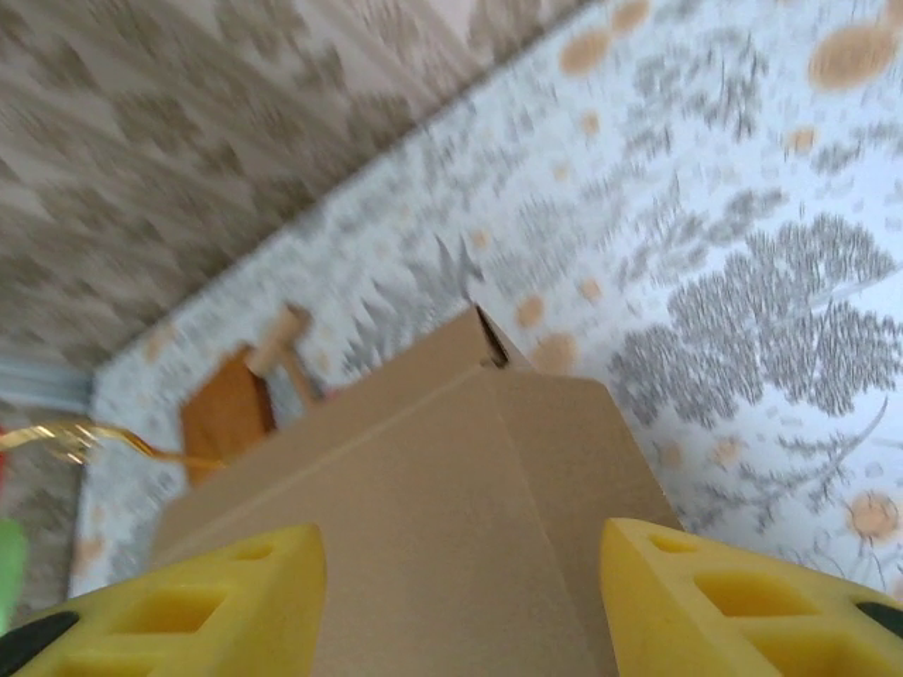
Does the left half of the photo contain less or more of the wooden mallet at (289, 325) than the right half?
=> More.
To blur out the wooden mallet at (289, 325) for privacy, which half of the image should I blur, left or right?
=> Left.
